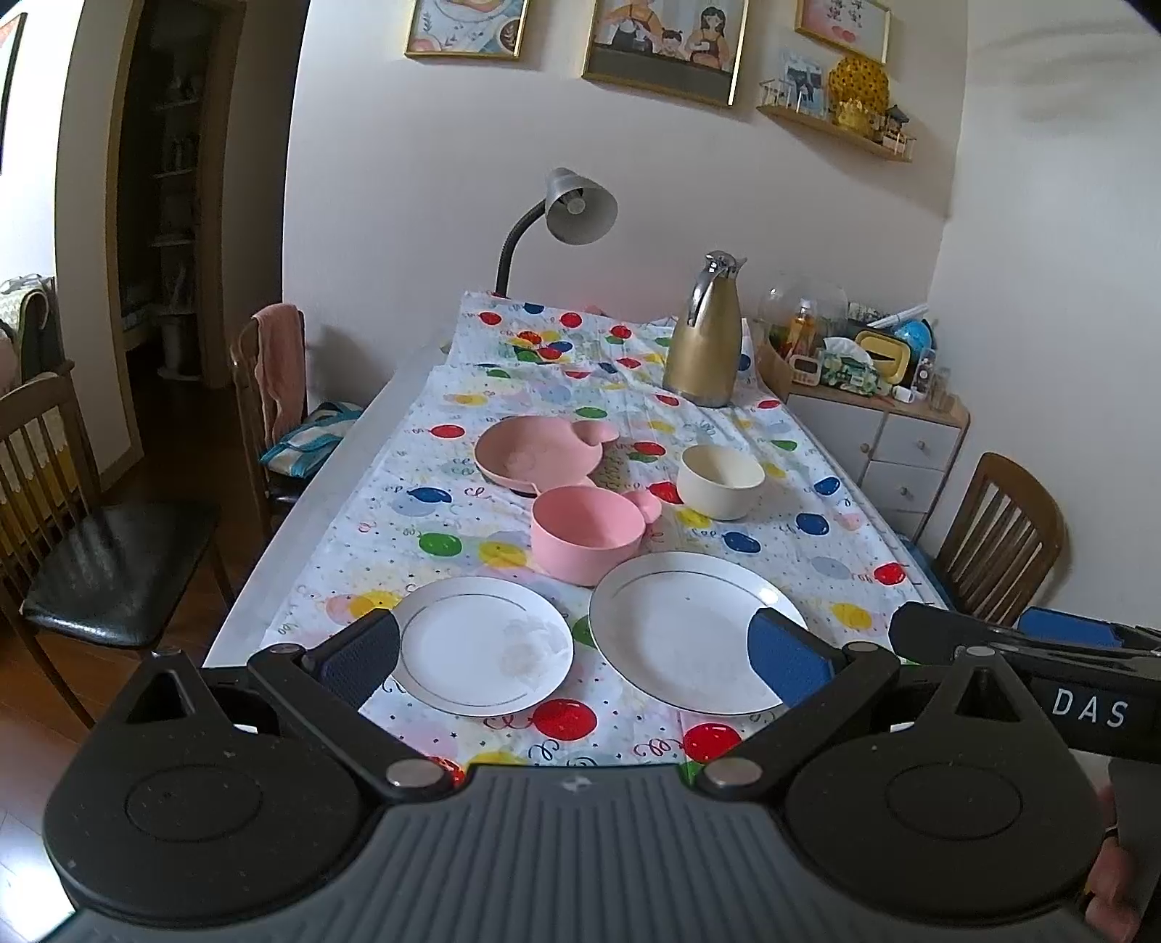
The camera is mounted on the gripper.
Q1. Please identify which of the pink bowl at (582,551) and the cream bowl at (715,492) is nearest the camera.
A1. pink bowl

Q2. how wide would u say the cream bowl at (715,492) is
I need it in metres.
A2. 0.100

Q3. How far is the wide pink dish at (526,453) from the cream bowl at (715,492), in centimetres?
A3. 25.6

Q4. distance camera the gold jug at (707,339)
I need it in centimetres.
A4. 93.0

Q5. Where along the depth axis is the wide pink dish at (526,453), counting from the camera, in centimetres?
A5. 72.4

